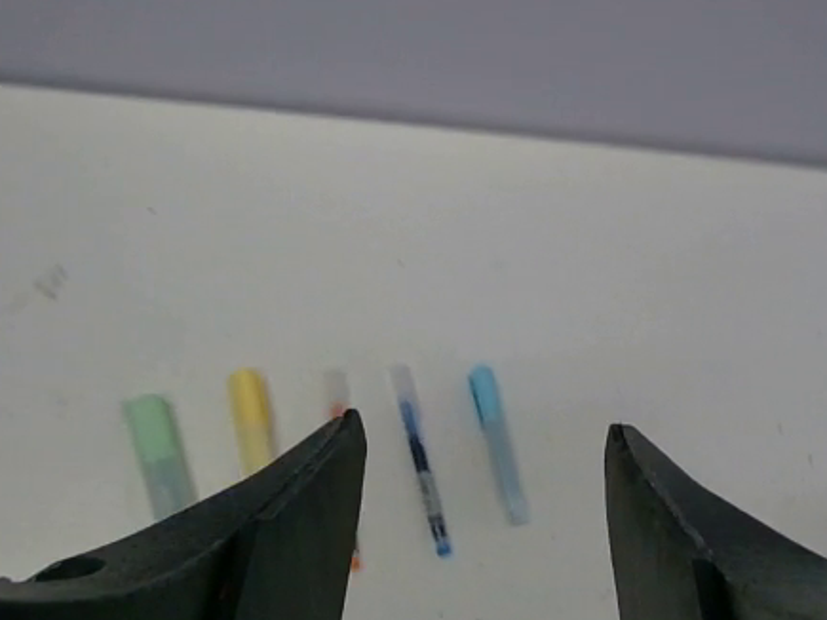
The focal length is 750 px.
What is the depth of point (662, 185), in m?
0.725
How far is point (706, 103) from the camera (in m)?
0.698
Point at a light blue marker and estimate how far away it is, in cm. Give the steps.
Position in the image: (483, 387)
Edges: (477, 366), (522, 523)
Apparent size = sqrt((522 - 477)^2 + (523 - 366)^2) = 163 px
Real size: about 12.2 cm
Depth = focal length * real size / apparent size = 750 * 12.2 / 163 = 56.1 cm
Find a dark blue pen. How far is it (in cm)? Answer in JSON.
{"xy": [402, 381], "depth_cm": 55.2}
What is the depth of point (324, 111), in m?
0.636
